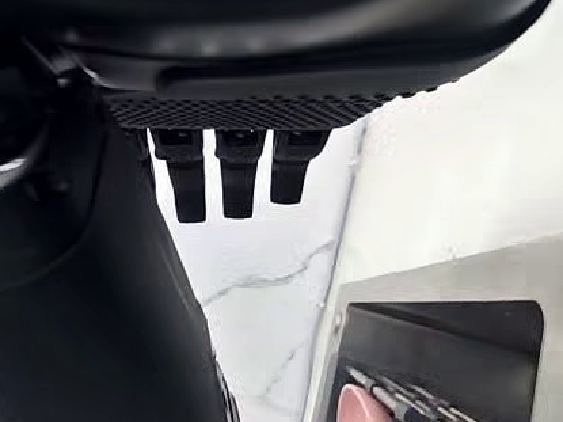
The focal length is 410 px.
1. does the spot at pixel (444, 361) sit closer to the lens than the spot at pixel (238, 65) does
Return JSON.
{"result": false}
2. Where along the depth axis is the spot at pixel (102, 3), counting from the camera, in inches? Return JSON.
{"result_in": 1.8}
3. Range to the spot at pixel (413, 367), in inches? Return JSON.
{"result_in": 8.1}
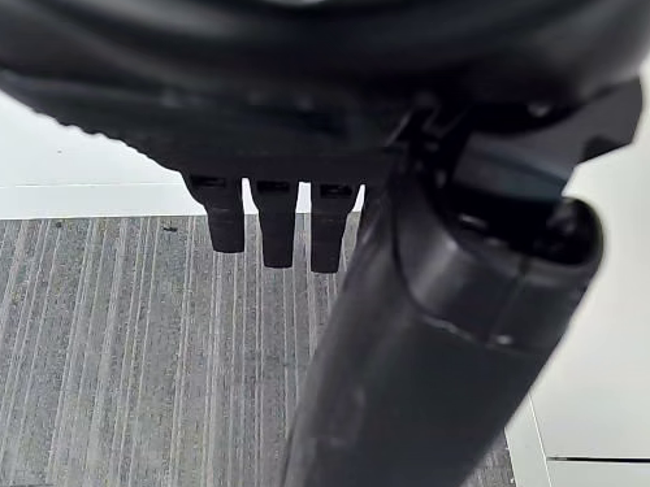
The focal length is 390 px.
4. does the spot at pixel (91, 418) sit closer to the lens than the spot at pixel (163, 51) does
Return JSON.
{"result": false}
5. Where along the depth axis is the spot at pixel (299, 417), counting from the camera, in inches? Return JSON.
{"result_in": 3.0}
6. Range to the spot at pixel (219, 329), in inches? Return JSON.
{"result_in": 25.8}
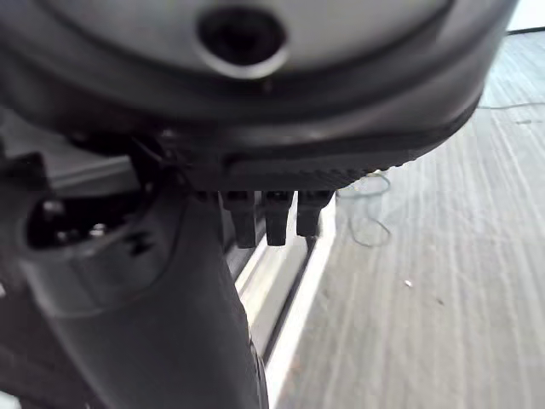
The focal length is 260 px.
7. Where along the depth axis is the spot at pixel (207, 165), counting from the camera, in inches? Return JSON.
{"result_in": 2.5}
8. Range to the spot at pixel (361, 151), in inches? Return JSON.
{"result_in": 2.5}
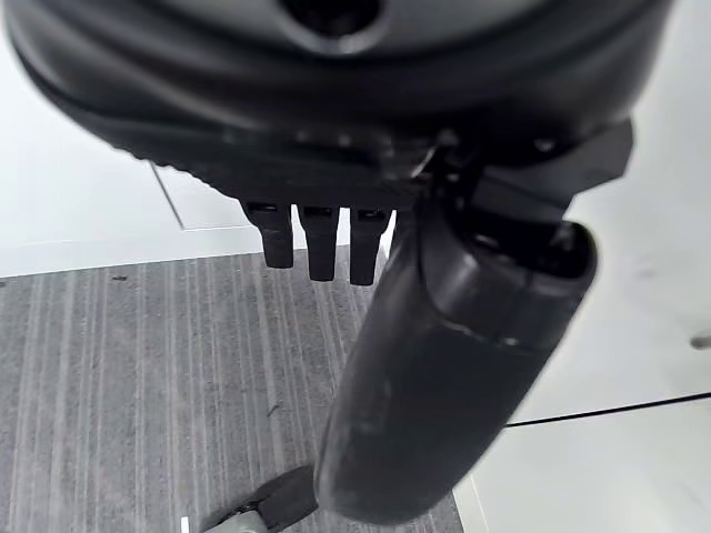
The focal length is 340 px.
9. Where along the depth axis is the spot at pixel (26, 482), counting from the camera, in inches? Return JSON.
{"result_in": 19.8}
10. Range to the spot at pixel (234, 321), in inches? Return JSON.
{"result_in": 26.0}
